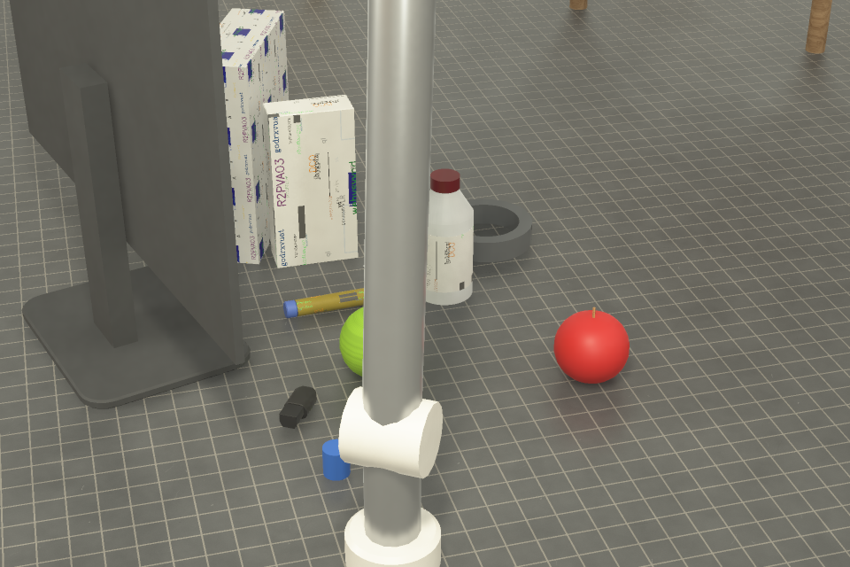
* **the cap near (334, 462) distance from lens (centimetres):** 121
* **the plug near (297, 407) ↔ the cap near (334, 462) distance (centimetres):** 10
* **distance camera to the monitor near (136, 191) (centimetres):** 128
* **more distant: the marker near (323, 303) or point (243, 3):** point (243, 3)
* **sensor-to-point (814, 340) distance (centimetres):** 142
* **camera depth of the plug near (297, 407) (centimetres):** 129
